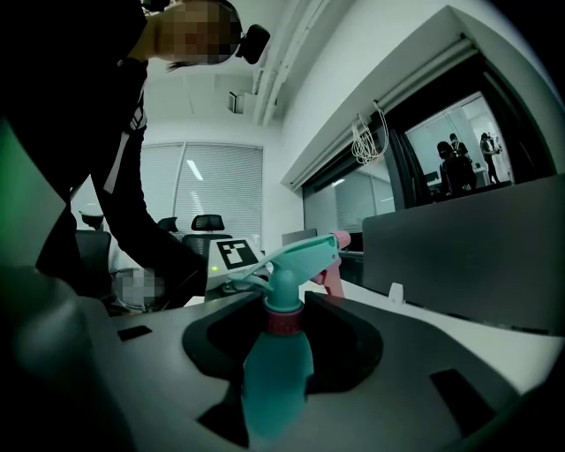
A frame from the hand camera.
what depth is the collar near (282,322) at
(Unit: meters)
0.086m
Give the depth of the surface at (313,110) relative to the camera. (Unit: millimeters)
936mm
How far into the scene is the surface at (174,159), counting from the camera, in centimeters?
144.8cm
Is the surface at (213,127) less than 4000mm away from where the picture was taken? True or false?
true
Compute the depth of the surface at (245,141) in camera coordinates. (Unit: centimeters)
175.6cm
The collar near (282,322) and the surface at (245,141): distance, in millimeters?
2224mm
